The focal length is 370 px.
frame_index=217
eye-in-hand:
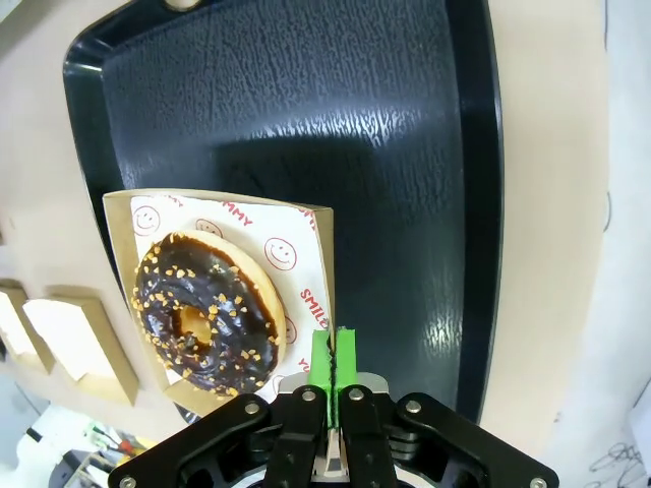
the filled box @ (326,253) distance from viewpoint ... 0.144 metres
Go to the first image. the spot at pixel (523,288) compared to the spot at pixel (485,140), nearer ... the spot at pixel (485,140)
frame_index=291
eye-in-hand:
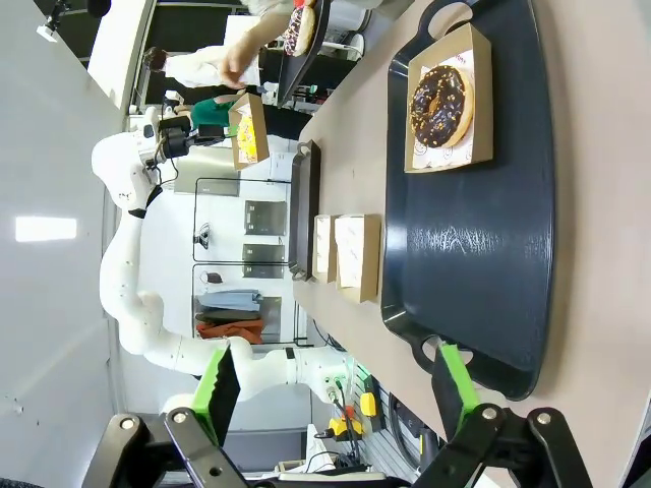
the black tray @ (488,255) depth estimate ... 0.326 metres
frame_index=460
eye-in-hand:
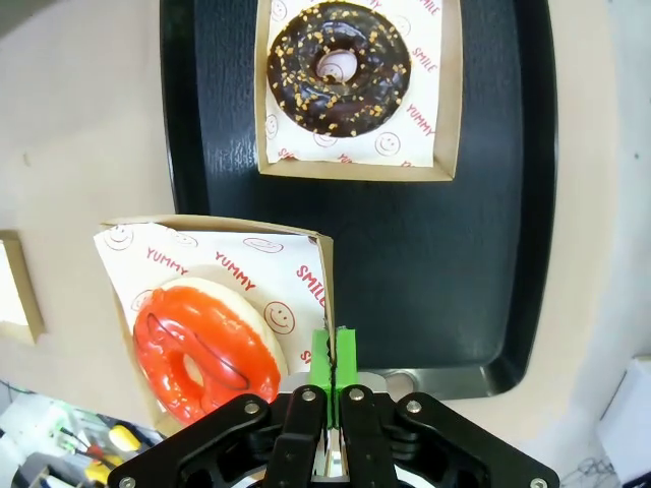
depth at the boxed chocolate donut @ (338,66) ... 0.217 metres
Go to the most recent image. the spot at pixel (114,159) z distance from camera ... 0.288 metres
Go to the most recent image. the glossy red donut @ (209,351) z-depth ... 0.136 metres
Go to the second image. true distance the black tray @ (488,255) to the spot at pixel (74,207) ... 3.387 metres
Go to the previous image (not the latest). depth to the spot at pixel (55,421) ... 2.169 metres
